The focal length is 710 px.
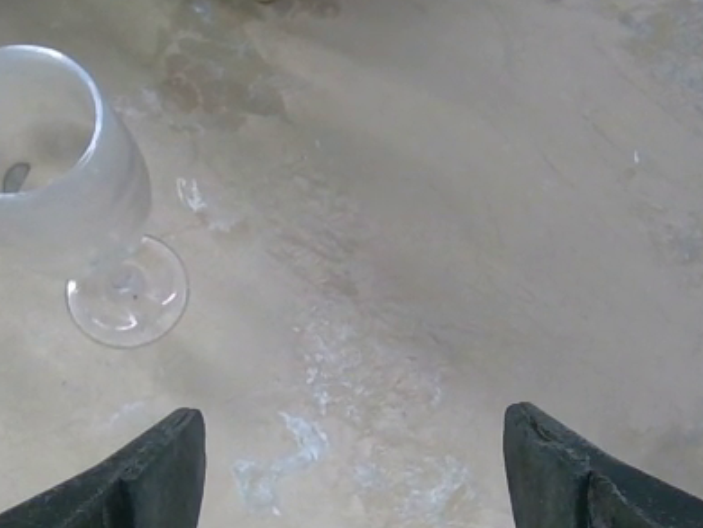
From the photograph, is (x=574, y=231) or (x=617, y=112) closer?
(x=574, y=231)

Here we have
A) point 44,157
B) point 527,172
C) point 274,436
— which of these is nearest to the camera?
point 44,157

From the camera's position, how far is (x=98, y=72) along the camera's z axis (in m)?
0.46

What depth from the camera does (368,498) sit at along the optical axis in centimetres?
37.7

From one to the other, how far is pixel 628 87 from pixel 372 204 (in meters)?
0.20

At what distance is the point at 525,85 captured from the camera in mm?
482

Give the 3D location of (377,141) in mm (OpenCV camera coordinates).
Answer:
(16, -76, 456)

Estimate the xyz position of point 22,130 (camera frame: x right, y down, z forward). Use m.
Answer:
(-0.122, -0.049, 0.268)

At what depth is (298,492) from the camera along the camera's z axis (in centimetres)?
37.5

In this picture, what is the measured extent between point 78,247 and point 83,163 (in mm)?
41

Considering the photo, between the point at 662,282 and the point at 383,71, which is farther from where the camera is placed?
the point at 383,71

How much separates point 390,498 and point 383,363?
7.6 centimetres

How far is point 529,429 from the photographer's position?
0.407ft

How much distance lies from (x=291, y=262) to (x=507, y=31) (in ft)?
0.73

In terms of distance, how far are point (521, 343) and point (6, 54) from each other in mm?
301

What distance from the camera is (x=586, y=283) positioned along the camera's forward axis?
0.43 m

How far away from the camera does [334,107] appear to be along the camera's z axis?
0.46 m

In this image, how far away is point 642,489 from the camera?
0.09 meters

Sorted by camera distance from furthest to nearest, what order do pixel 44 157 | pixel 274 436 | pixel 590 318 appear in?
pixel 590 318 > pixel 274 436 > pixel 44 157

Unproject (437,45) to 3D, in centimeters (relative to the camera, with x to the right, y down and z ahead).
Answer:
(5.7, -14.4, 48.6)

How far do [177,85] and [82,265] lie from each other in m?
0.21

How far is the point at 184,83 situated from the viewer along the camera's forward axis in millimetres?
458

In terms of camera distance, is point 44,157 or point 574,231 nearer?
point 44,157
